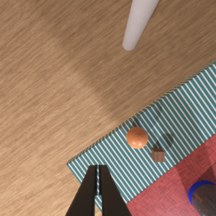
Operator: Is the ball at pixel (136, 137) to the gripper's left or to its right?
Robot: right
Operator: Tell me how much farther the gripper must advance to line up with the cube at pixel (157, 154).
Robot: ~16.6 cm
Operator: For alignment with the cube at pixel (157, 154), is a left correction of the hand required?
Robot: no
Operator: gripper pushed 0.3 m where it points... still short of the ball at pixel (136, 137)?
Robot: no
